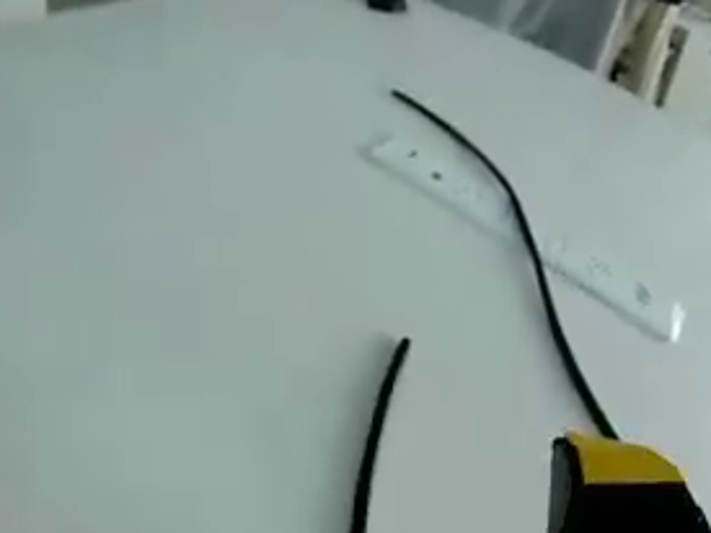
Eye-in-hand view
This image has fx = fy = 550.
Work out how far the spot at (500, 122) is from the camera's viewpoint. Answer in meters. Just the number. 0.585
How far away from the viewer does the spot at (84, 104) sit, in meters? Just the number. 0.416
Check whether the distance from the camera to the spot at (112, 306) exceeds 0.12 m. yep
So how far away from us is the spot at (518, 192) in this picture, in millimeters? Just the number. 478
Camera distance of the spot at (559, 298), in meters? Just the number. 0.378
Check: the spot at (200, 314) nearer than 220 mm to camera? nope
